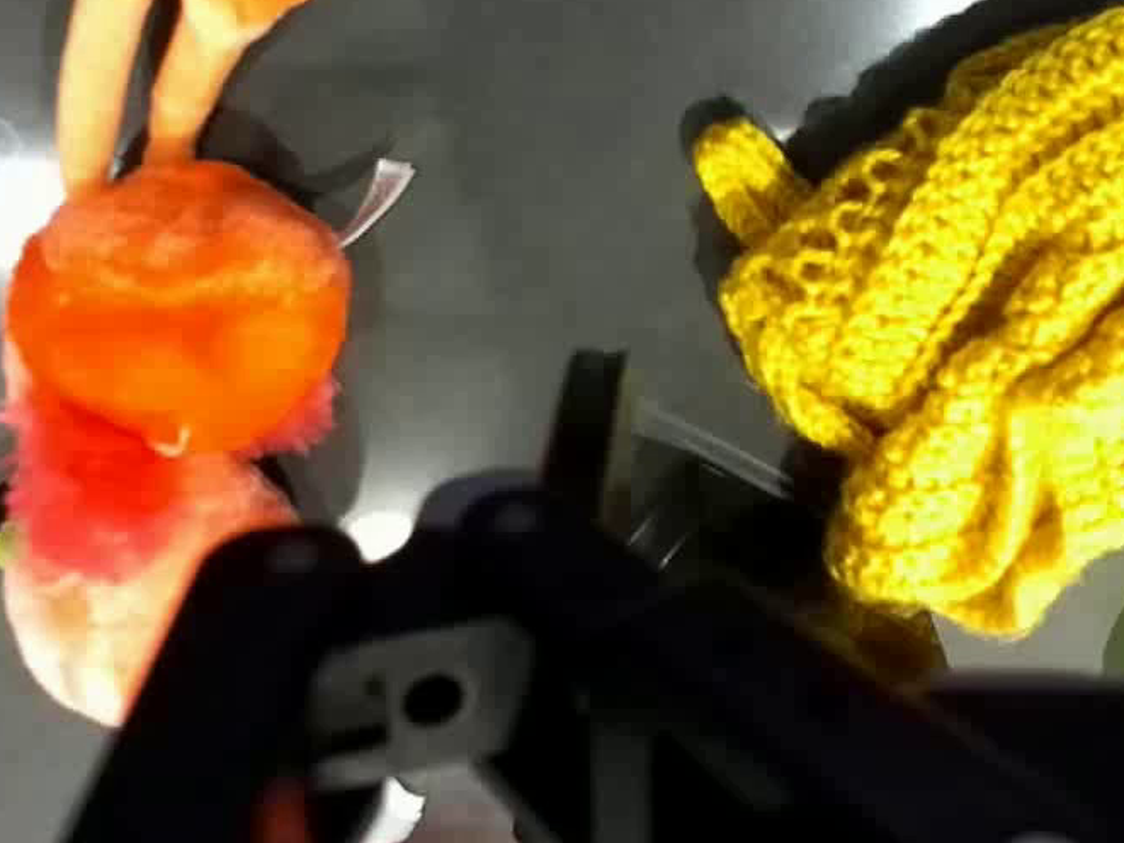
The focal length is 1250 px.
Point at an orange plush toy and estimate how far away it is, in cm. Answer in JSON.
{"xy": [175, 296], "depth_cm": 29.1}
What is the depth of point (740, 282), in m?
0.35
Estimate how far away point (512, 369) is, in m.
0.39
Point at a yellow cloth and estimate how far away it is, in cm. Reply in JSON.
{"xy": [1022, 301], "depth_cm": 32.9}
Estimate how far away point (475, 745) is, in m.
0.12
